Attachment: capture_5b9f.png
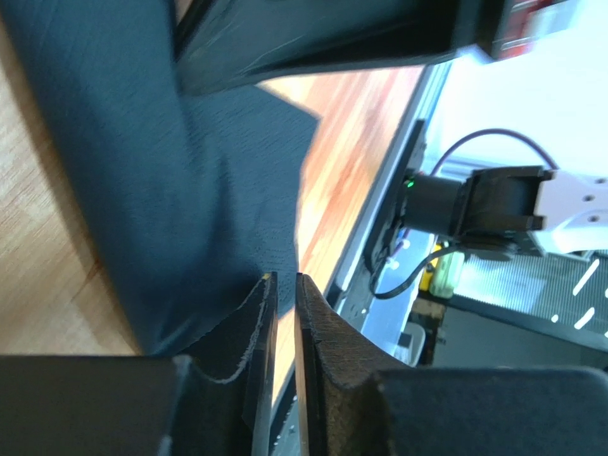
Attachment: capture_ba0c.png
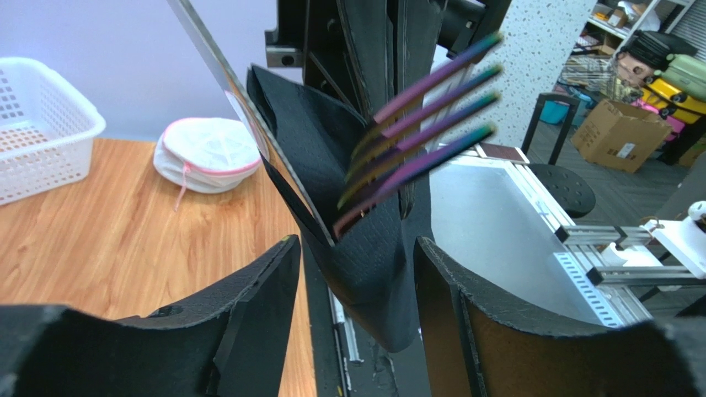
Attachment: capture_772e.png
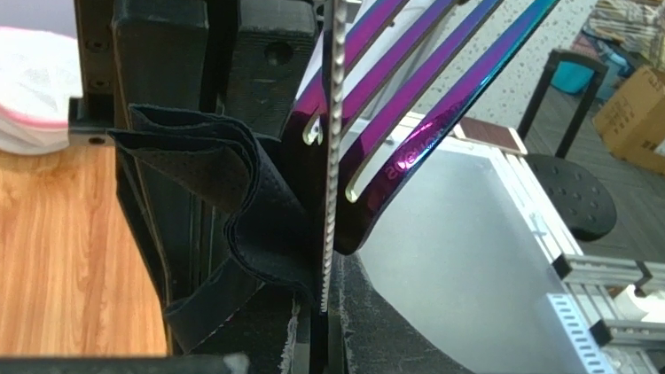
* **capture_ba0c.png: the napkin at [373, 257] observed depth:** 12.6 cm
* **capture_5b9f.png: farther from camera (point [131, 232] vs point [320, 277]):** point [320, 277]
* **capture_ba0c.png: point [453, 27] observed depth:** 42.9 cm
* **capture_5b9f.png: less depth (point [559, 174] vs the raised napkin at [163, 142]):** the raised napkin at [163, 142]
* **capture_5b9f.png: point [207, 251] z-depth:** 14.5 cm
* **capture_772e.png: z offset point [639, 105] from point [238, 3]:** 310.8 cm
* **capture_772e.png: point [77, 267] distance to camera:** 53.6 cm
